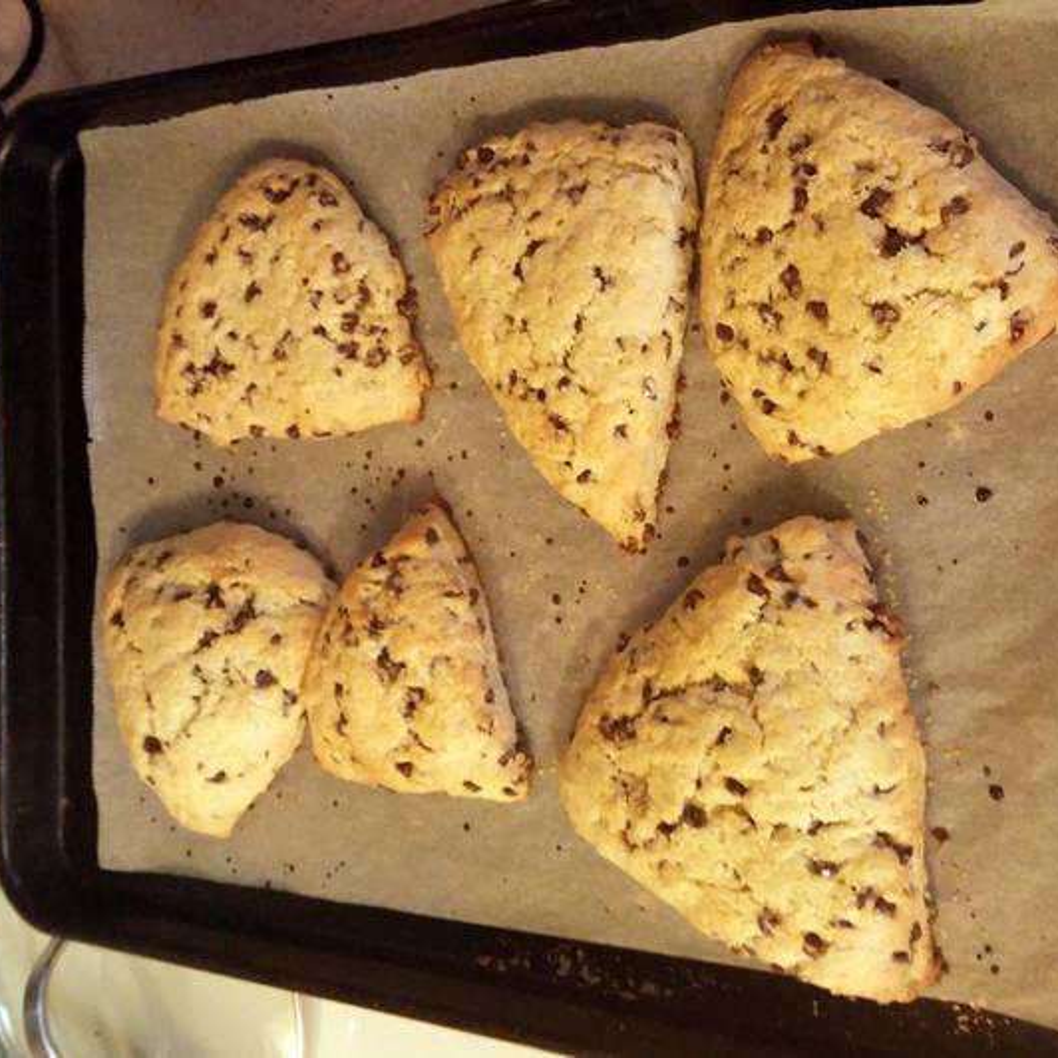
### Hey, how wide's the cracked scone crust at pixel (x=768, y=764)? Roughly is fine. Spell it out.
Eleven centimetres

### Give me the depth of the cracked scone crust at pixel (x=768, y=764). Roughly is fine. Spell it out.
Fifty-eight centimetres

